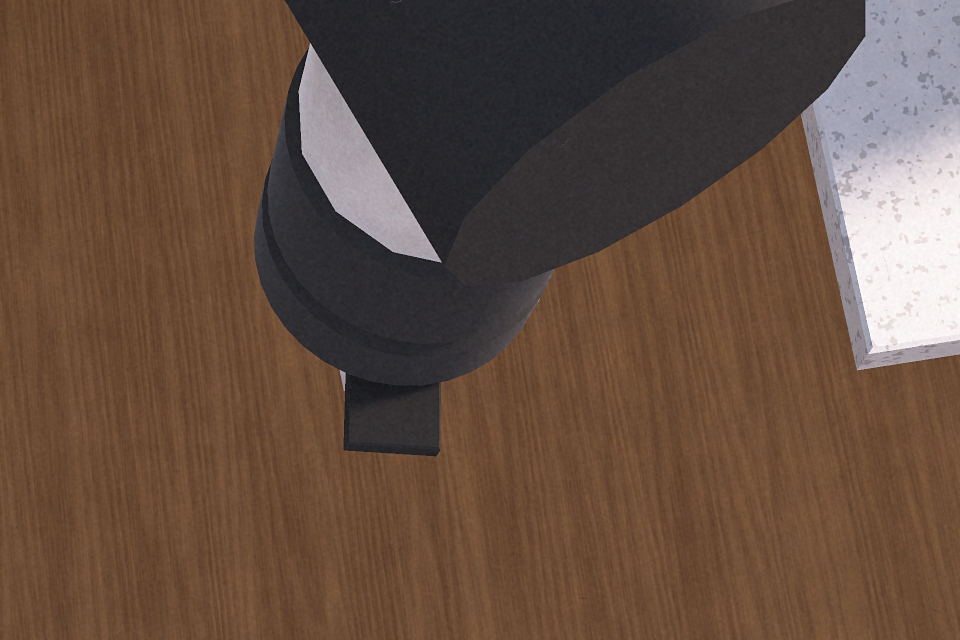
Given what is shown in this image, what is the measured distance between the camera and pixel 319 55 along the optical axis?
329mm

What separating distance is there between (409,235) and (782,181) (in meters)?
1.32

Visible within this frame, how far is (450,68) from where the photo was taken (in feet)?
0.98

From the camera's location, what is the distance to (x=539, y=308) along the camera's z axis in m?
1.64

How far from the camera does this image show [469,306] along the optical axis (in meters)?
0.40

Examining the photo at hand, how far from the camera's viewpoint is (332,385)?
5.321 ft

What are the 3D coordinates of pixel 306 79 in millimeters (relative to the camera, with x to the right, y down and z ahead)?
(-35, -48, 383)

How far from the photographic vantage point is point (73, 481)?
1602 millimetres

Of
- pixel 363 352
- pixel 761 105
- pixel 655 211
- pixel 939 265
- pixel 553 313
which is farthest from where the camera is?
pixel 553 313

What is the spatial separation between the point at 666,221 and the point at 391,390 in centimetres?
123.0

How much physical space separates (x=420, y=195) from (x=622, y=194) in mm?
42

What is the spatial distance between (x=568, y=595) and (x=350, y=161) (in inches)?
48.56

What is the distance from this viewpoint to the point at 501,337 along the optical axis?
43.6 cm

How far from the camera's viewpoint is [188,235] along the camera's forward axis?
5.452ft

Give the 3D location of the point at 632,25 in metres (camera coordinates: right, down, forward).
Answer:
(0.023, -0.044, 0.286)

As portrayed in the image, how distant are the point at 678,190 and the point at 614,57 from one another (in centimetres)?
7.3

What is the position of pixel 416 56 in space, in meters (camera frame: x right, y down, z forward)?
(-0.010, -0.042, 0.302)

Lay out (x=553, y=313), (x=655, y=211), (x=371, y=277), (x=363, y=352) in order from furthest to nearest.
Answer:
(x=553, y=313) → (x=363, y=352) → (x=371, y=277) → (x=655, y=211)

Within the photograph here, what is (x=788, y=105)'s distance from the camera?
0.34 meters

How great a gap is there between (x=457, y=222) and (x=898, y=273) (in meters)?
0.51

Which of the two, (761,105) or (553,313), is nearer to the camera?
(761,105)

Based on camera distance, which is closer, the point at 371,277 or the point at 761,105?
the point at 761,105

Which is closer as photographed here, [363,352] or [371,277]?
[371,277]
